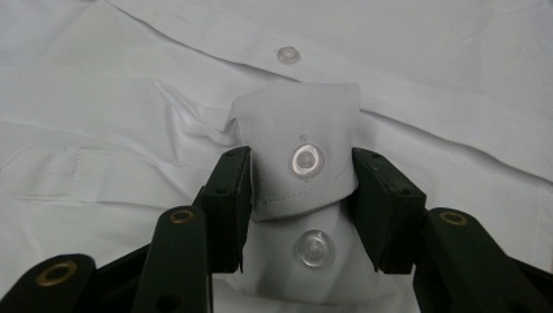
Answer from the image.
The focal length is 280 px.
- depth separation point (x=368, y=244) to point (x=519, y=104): 0.043 m.
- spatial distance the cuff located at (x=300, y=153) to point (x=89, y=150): 0.102 m.
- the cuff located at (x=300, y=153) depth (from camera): 0.098 m.
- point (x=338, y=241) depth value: 0.088 m.
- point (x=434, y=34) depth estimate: 0.145 m.
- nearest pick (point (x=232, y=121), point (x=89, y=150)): Point (x=232, y=121).
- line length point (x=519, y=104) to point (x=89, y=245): 0.197 m.
